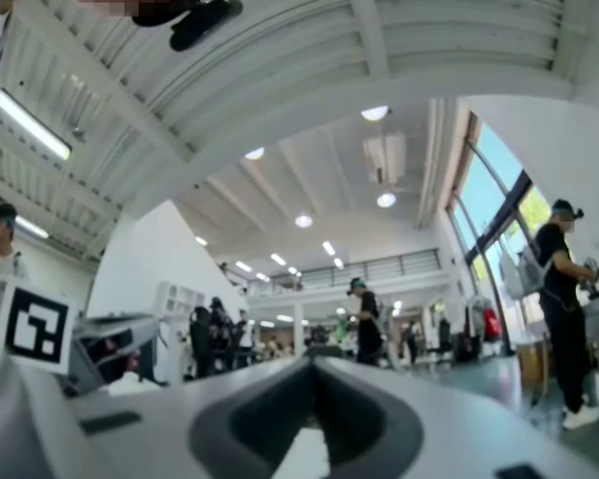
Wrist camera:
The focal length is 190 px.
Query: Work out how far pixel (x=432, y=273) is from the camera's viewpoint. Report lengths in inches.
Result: 197.2in
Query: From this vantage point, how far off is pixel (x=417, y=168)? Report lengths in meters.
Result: 5.151m
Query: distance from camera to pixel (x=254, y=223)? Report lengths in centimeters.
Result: 823.1cm
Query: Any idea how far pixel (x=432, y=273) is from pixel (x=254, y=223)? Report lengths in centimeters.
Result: 696.9cm
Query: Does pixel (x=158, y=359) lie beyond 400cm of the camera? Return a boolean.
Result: false
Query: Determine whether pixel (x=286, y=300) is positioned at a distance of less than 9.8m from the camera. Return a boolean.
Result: true
